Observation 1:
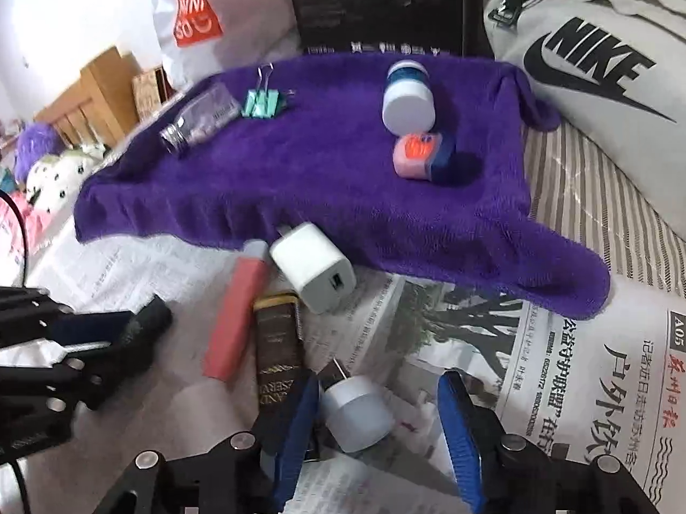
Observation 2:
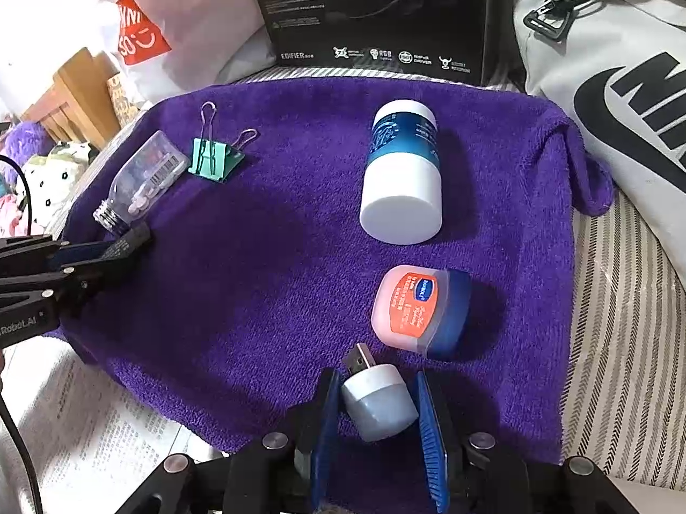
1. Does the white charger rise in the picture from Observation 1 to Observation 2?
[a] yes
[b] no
b
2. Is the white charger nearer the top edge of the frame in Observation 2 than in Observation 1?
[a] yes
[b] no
b
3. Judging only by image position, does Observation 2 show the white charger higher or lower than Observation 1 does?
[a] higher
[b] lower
b
